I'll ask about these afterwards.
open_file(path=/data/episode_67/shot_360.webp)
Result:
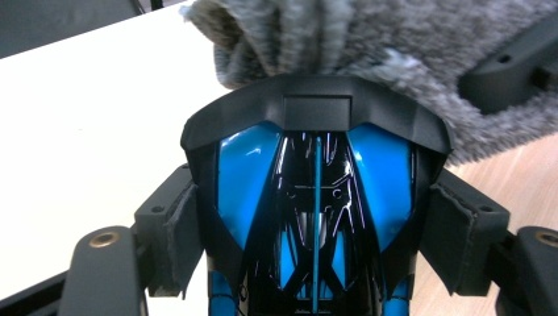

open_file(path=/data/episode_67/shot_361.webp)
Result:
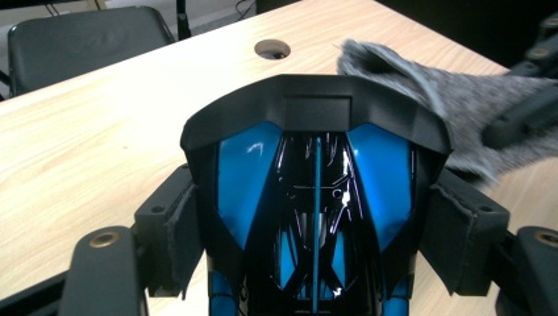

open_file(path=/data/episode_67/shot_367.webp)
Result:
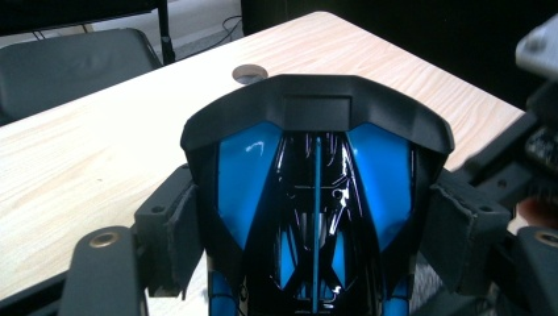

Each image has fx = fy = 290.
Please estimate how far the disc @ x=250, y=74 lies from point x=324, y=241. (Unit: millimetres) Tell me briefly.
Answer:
Around 356 mm.
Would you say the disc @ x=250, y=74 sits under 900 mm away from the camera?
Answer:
yes
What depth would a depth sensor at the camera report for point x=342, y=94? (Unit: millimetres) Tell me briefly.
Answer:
Looks like 71 mm.
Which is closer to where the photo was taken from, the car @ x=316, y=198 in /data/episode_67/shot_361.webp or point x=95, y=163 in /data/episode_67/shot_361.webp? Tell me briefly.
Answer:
The car @ x=316, y=198 in /data/episode_67/shot_361.webp is nearer the lens.
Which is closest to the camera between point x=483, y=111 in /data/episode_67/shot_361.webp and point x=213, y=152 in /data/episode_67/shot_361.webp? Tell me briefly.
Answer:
Point x=213, y=152 in /data/episode_67/shot_361.webp is closer.
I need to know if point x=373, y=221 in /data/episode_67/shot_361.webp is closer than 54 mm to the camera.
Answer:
no
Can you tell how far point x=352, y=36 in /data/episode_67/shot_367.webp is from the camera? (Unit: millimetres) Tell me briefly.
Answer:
Its depth is about 495 mm.
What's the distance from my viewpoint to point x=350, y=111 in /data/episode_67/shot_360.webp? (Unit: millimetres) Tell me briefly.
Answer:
68 mm from the camera.
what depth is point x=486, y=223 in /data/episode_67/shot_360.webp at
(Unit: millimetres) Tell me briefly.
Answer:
58 mm.
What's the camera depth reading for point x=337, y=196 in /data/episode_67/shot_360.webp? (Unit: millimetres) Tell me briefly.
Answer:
73 mm from the camera.
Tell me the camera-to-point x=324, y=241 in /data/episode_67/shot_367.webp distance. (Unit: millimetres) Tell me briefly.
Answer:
Roughly 74 mm from the viewpoint.
